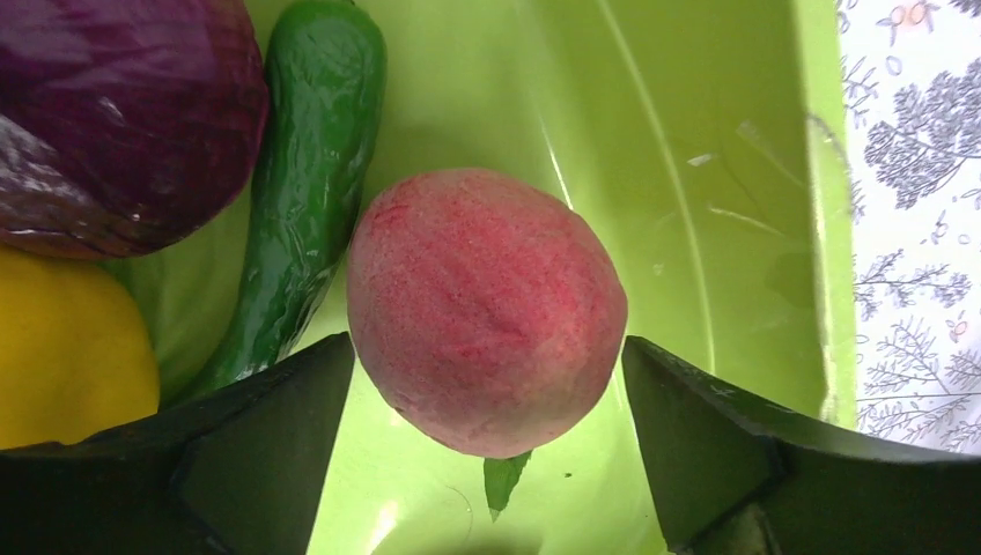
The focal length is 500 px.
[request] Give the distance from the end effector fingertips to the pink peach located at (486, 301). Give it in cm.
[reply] 5
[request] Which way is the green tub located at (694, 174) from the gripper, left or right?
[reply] right
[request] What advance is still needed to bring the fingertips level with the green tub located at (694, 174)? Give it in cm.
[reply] 2
